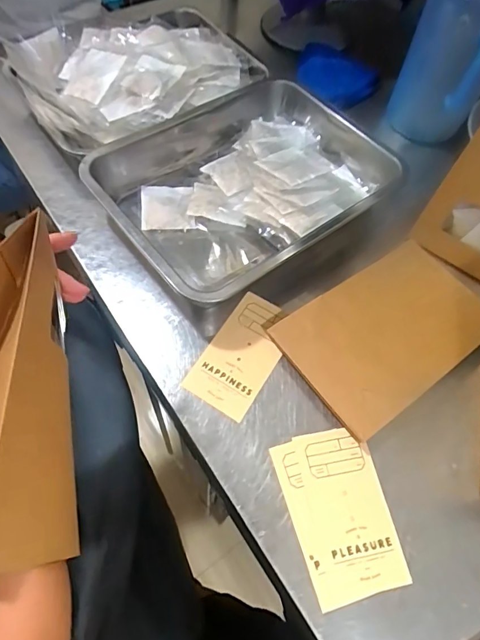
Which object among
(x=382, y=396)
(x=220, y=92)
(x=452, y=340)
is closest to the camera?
(x=382, y=396)

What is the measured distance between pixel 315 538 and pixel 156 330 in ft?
0.866

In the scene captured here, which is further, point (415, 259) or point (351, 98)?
point (351, 98)

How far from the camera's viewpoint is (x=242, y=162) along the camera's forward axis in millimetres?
571

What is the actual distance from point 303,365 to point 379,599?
0.214 m

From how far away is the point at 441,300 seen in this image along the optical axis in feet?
1.671

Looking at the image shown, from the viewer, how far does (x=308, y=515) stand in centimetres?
39.3

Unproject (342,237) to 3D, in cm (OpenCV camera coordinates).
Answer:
(14.4, -11.6, 59.7)

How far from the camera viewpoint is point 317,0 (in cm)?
68.4

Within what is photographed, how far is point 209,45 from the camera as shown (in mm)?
654

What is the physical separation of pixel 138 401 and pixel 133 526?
727 mm

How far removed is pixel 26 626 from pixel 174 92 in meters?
0.585

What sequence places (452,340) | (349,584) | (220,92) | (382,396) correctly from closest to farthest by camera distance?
(349,584)
(382,396)
(452,340)
(220,92)

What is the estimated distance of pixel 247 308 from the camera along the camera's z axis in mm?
491

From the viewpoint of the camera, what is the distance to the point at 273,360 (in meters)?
0.461

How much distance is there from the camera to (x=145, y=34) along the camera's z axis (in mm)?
610

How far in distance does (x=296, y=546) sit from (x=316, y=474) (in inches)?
2.55

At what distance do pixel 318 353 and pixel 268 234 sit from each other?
0.167m

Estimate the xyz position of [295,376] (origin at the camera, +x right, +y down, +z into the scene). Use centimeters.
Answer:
(5.9, 6.1, 45.4)

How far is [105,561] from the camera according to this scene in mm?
391

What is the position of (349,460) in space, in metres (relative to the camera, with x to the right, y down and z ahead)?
(0.107, 0.137, 0.416)

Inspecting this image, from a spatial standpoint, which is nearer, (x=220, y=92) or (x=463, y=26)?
(x=463, y=26)
